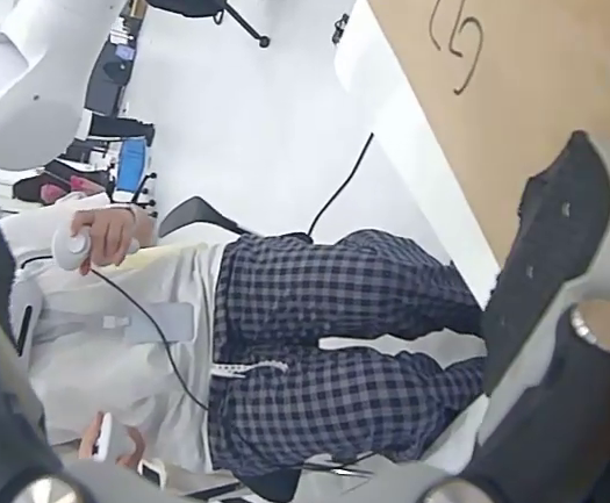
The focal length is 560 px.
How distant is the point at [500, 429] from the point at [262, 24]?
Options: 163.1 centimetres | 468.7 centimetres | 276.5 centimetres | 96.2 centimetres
276.5 centimetres
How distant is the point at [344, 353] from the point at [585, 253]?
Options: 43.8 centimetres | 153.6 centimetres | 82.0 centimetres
82.0 centimetres
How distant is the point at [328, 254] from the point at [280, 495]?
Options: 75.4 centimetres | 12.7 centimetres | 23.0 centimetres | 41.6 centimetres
41.6 centimetres
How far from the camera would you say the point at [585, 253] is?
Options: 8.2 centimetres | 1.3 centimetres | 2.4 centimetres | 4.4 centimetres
8.2 centimetres
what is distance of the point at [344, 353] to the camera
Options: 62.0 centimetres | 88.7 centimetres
88.7 centimetres
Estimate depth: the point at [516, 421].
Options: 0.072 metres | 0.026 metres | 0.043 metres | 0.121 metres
0.072 metres
